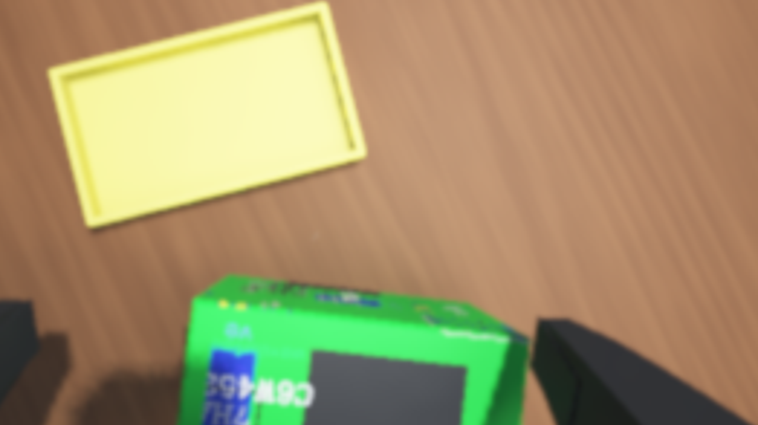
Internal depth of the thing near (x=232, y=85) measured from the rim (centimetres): 0.8 cm
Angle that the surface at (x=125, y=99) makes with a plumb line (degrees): 90°
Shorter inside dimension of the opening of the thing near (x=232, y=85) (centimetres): 4.5 cm
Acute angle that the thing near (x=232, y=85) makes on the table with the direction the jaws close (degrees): 16°
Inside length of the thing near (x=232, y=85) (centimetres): 8.2 cm
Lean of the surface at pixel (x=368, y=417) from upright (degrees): 90°
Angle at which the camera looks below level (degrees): 84°
